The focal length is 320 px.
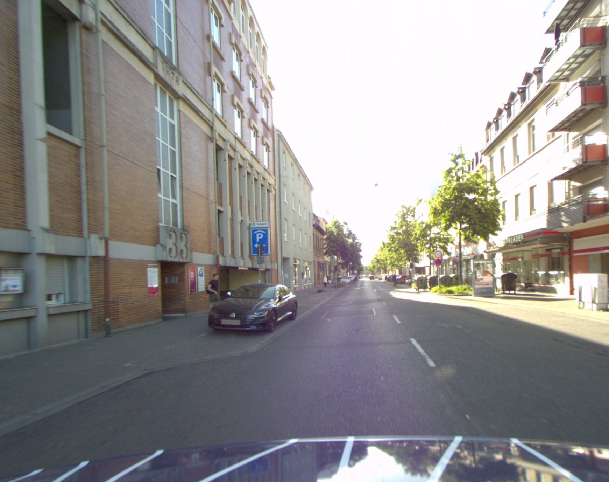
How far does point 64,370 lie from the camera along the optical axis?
6638 millimetres

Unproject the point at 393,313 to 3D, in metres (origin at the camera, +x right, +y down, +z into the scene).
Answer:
(4.14, 3.31, 13.85)

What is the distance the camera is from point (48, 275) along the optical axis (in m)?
8.29

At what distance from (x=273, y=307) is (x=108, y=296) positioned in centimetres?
434

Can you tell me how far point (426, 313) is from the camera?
13.5 meters

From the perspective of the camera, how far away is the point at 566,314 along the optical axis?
11.2 metres

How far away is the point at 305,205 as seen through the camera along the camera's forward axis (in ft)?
125

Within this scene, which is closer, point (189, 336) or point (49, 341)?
point (49, 341)

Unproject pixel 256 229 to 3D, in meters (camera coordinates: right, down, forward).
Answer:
(-2.58, -0.58, 19.39)

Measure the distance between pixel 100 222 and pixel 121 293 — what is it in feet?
6.69

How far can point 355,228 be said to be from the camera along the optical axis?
72.1m

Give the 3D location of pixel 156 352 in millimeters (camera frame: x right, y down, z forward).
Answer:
(-3397, 2670, 7874)

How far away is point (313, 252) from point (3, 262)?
35718mm

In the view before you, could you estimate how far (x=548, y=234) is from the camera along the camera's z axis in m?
16.5

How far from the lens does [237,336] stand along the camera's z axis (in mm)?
9752

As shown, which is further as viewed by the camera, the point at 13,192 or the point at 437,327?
the point at 437,327

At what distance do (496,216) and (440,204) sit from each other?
435 centimetres

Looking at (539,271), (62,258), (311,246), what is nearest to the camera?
(62,258)

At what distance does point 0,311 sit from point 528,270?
30.7 m

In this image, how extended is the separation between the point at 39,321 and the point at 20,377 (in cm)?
149

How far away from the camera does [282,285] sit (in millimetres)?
26179

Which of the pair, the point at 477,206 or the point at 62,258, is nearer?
the point at 62,258

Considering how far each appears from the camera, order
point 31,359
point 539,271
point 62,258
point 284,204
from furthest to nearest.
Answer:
point 284,204, point 539,271, point 62,258, point 31,359
